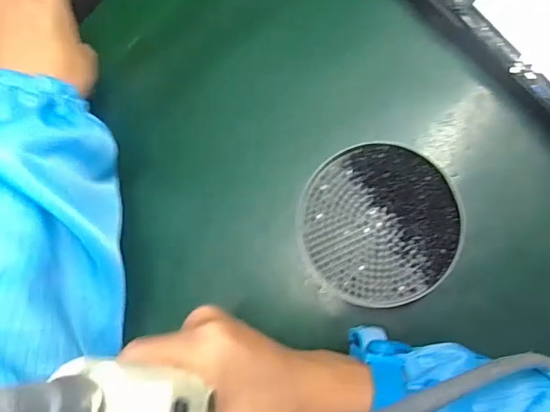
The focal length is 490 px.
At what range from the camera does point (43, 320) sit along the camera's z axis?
268mm

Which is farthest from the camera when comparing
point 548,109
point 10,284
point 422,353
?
point 548,109

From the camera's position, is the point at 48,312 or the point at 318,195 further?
the point at 318,195

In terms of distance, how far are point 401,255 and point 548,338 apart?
11.9 cm

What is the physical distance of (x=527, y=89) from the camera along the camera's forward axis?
0.326 m

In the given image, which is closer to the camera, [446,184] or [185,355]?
[185,355]

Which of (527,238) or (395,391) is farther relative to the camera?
(527,238)

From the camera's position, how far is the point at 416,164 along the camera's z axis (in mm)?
341

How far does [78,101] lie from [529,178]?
0.305 metres

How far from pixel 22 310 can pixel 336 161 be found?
0.700ft

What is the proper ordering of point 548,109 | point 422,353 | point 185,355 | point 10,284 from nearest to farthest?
point 185,355 < point 10,284 < point 422,353 < point 548,109

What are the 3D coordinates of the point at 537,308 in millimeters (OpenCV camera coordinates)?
(188, 73, 329)

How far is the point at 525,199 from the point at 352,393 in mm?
192

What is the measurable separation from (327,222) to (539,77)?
0.579 feet

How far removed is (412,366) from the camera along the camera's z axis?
27.6cm

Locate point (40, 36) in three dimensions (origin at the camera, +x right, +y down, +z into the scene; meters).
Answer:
(-0.144, -0.105, 0.330)

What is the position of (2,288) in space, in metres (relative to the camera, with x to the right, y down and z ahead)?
(-0.132, 0.041, 0.256)

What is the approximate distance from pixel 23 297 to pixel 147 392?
124 millimetres

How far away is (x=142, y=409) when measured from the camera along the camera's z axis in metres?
0.167

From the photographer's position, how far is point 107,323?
32.1 centimetres

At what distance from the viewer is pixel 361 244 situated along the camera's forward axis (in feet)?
1.140

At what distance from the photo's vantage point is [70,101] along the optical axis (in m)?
0.320

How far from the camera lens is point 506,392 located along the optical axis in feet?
0.865
